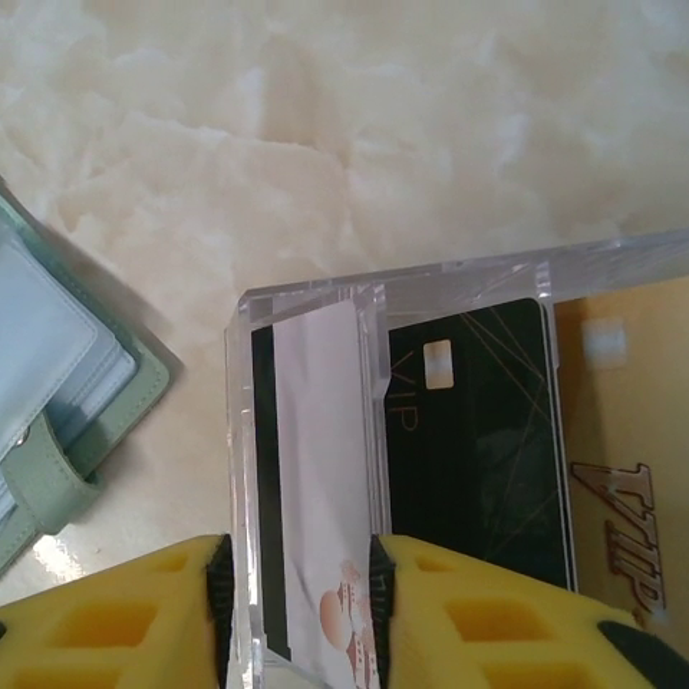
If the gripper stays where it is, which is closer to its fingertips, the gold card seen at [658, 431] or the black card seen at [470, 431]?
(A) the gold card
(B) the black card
B
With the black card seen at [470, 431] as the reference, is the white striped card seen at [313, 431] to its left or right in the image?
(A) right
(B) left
B
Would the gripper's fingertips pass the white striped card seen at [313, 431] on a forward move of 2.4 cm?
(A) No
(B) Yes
A
